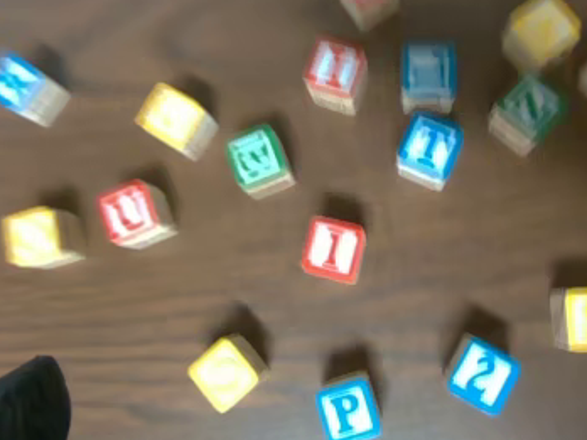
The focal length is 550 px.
**Question:** Scanning this image right to left, as in Arabic, would you reach the yellow cube at (172,117) after or before the centre?
**Answer:** After.

**Question:** With y measured upward from the image's bottom edge, which of the yellow-faced cube at (225,370) or the yellow cube at (172,117) comes first when sorting by y descending?
**Answer:** The yellow cube.

